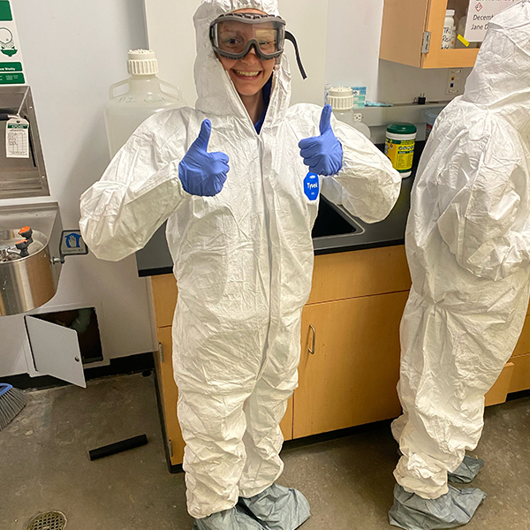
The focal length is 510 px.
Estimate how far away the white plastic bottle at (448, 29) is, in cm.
164.6
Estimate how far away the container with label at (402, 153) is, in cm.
192.7
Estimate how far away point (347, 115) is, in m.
1.819
